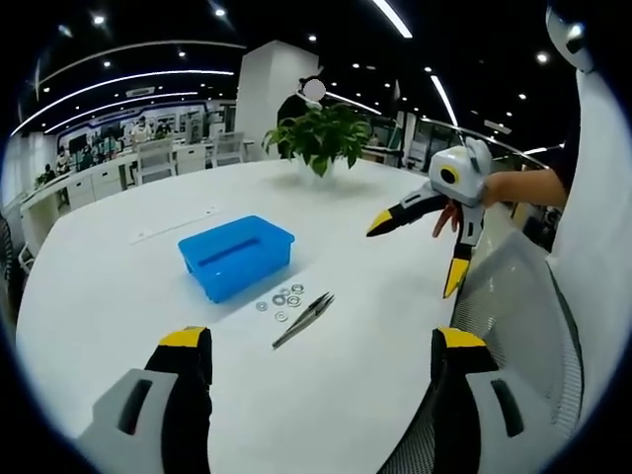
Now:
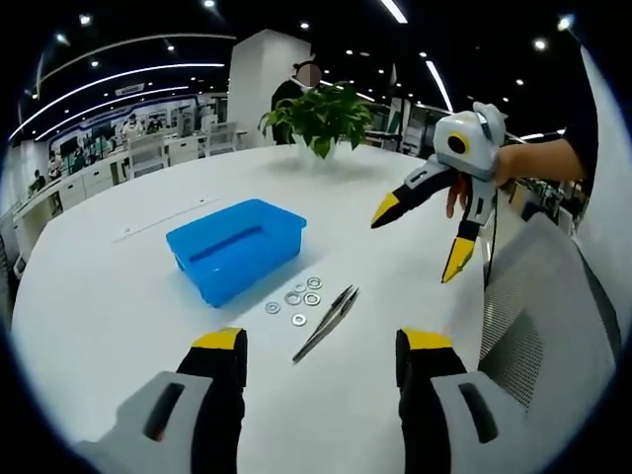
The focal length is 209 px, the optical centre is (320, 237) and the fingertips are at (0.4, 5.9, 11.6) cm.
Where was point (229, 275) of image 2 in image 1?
[230, 278]
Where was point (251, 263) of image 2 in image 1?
[248, 269]
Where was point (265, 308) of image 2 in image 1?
[255, 306]
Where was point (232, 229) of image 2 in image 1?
[234, 240]
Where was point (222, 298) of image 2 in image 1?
[222, 296]
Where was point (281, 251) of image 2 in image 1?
[273, 261]
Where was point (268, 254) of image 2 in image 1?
[262, 263]
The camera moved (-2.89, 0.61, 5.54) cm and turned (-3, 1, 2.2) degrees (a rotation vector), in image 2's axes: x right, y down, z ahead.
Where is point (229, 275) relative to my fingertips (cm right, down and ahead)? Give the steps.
Match in image 1: (230, 278)
Lens distortion: small
Without the rotation = (230, 278) rotated by (3, -1, -2.2) degrees = (228, 270)
Parallax in y = 270 - 275 = -5 px, too small to triangulate
Depth by eye ≈ 20.4 cm
Right of the camera ≈ -9.6 cm
Down from the camera ≈ 4.0 cm
From the fingertips = (right, down, depth) - fingertips = (-9.6, 4.0, 20.4) - (0.4, 5.9, 11.6) = (-10.0, -1.9, 8.8) cm
Is that point where the fingertips would close? no
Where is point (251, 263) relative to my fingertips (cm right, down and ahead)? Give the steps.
Match in image 1: (248, 269)
Lens distortion: small
Without the rotation = (248, 269) rotated by (3, -1, -2.2) degrees = (245, 261)
Parallax in x = 245 - 251 = -6 px, too small to triangulate
Depth by eye ≈ 22.6 cm
Right of the camera ≈ -7.8 cm
Down from the camera ≈ 2.9 cm
From the fingertips = (right, down, depth) - fingertips = (-7.8, 2.9, 22.6) - (0.4, 5.9, 11.6) = (-8.2, -3.0, 11.0) cm
Is that point where the fingertips would close? no
